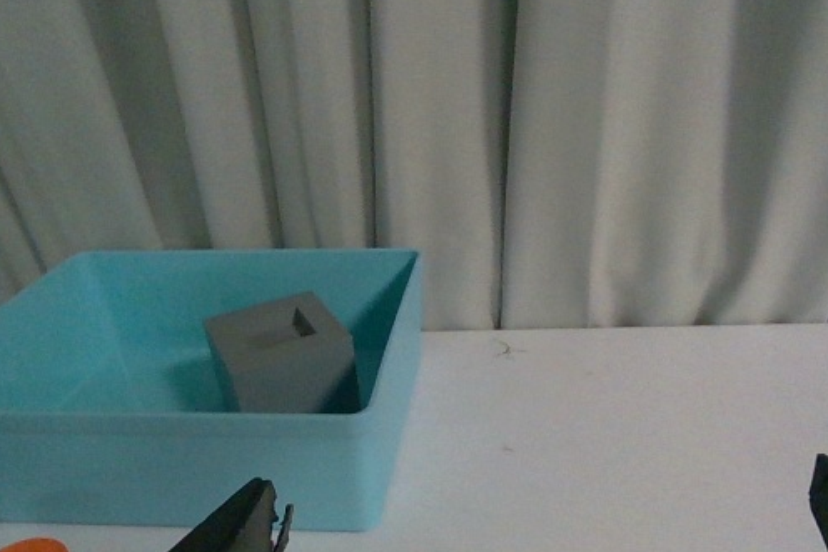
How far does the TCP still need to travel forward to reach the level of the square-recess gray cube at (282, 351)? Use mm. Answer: Roughly 331 millimeters ahead of the tips.
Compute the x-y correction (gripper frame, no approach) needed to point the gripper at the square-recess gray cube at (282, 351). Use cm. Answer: The sideways and vertical offset from the gripper's axis to the square-recess gray cube at (282, 351) is 13.8 centimeters to the left and 17.9 centimeters down.
